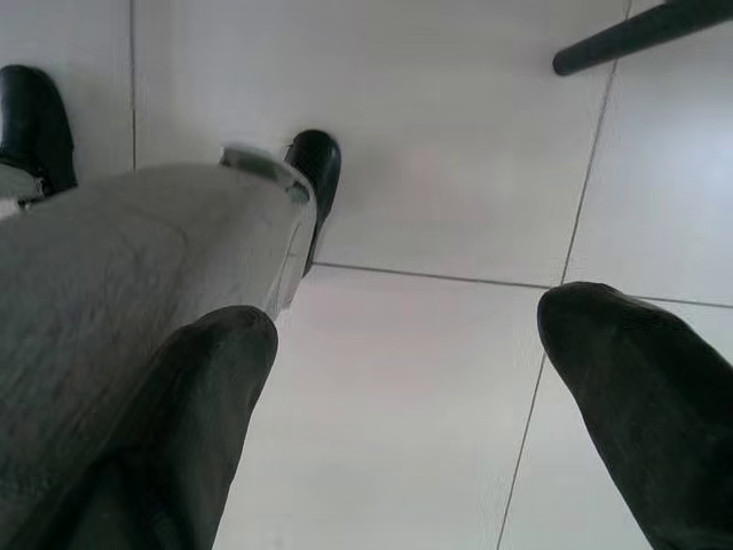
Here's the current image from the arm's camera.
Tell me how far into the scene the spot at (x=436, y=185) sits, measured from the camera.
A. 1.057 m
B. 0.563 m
B
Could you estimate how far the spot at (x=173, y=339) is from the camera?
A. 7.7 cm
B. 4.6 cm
A
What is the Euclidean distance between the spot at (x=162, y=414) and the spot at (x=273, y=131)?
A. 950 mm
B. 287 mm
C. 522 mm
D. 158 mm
C
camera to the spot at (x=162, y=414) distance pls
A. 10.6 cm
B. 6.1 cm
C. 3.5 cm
B
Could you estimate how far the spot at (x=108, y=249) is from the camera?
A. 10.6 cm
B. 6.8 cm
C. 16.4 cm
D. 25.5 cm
A
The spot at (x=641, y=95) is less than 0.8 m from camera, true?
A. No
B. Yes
B
